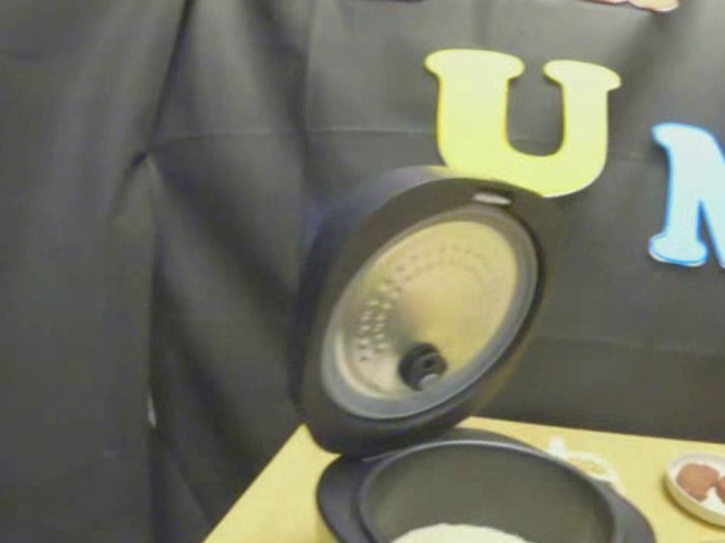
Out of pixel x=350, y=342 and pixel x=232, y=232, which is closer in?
pixel x=350, y=342

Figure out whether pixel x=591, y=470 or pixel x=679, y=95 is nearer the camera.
pixel x=591, y=470

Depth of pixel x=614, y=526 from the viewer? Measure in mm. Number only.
297

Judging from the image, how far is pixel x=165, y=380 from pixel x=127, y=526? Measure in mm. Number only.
376

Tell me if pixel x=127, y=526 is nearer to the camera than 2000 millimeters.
yes

